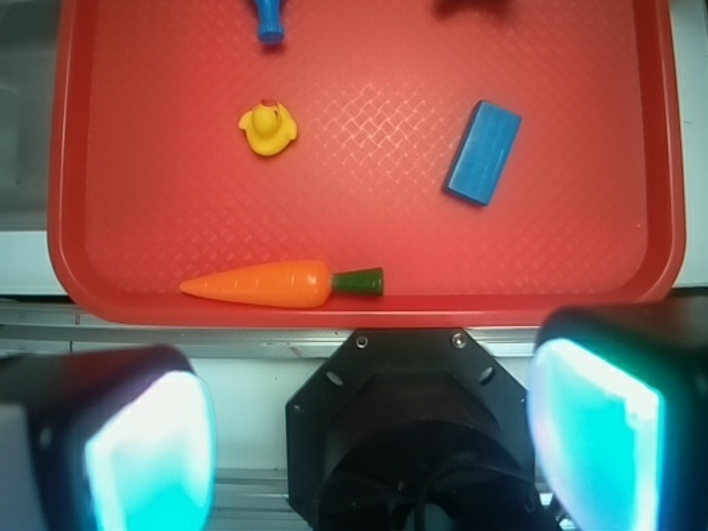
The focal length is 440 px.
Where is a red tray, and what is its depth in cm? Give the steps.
Position in the image: (663, 157)
Edge pixels: (53, 110), (678, 110)
Size in the image = 678 - 53 = 625 px
Physical size ≈ 41.1 cm
Distance from the camera = focal length · physical size / size in the image = 440 · 41.1 / 625 = 28.9 cm
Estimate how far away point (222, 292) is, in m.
0.271
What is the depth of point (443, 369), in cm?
26.8
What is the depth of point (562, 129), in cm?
29.0
